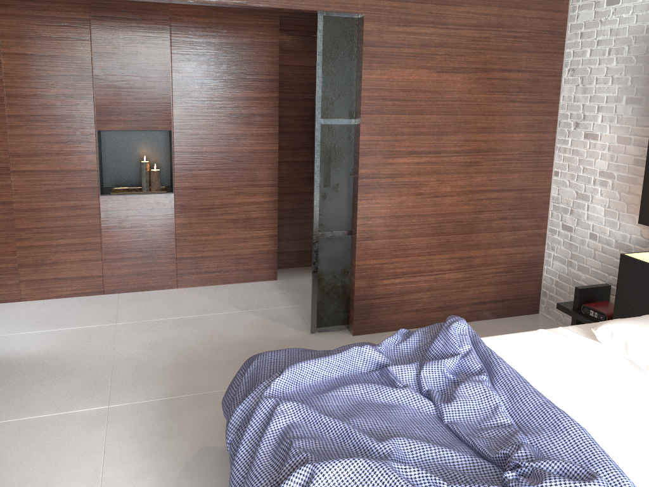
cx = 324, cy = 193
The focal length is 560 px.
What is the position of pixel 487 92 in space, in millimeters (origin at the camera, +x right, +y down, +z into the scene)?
(1102, -679, 3781)

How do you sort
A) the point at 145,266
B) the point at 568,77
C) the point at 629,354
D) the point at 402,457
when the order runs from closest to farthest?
the point at 402,457 < the point at 629,354 < the point at 568,77 < the point at 145,266

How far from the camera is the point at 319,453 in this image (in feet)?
5.57

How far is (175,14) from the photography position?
4.23 m

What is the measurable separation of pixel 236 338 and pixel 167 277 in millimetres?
1134

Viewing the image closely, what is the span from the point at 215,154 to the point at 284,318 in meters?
1.42

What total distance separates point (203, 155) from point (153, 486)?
265 centimetres

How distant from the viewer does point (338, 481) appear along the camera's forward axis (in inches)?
59.5

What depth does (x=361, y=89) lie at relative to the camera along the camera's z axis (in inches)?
138

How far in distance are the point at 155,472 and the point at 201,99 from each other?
2785 millimetres

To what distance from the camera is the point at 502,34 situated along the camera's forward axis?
373 cm

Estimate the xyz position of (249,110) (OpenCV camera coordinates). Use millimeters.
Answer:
(-608, -675, 4531)

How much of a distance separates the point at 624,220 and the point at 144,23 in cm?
358

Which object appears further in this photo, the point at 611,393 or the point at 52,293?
the point at 52,293

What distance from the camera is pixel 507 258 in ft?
13.4

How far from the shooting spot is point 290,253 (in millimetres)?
5184

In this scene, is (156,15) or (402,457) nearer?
(402,457)

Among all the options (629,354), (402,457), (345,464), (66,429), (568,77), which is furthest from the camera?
(568,77)

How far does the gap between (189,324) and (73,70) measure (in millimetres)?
2023

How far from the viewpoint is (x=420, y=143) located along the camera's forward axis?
3694 millimetres

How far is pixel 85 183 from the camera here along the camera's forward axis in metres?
4.25

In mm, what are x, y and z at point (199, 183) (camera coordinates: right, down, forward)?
(-1004, -80, 4514)

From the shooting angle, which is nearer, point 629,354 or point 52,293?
point 629,354
